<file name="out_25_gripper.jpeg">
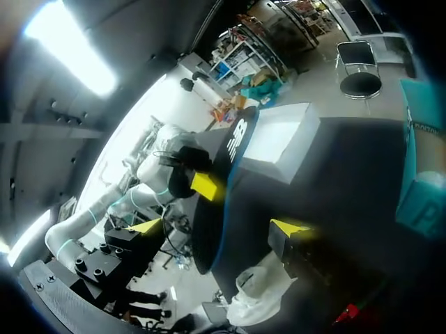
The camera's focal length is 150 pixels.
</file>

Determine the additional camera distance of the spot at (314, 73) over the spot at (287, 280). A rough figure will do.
1.86 m
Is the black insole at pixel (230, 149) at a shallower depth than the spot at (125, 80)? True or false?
true
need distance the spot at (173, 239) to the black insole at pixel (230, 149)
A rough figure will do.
2.01 m
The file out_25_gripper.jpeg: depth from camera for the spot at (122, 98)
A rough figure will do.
3.41 m
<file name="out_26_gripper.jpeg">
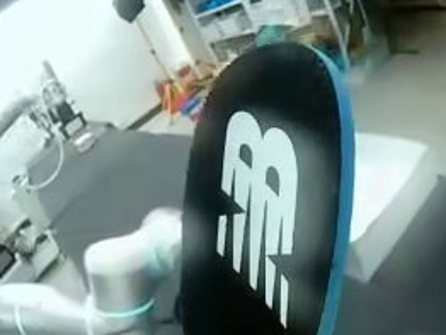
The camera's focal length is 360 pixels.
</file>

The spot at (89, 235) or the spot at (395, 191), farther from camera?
the spot at (89, 235)
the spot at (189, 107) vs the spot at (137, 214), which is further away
the spot at (189, 107)
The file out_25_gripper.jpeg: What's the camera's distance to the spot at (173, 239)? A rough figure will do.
1.80 m
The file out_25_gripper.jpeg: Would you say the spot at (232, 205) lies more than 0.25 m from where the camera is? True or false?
true
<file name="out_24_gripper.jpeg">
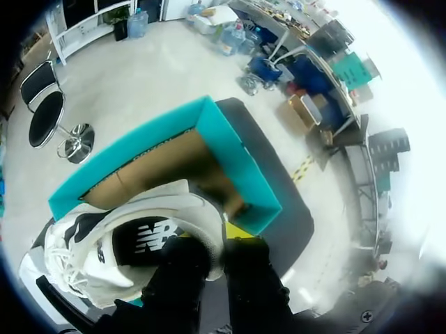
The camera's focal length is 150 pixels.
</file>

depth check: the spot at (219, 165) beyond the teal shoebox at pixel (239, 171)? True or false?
true
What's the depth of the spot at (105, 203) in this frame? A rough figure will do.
0.29 m
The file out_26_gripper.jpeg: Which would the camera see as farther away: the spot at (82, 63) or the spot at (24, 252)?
the spot at (82, 63)
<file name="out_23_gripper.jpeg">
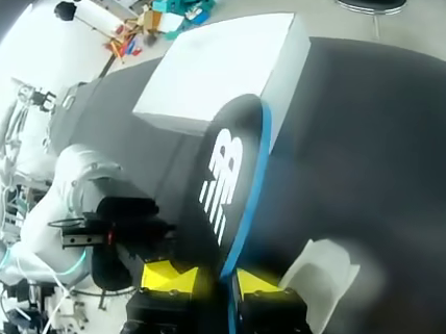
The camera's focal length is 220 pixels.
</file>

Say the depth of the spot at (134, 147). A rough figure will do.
0.68 m
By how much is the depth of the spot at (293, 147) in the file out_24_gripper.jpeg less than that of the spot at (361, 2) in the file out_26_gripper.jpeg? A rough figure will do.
1.58 m
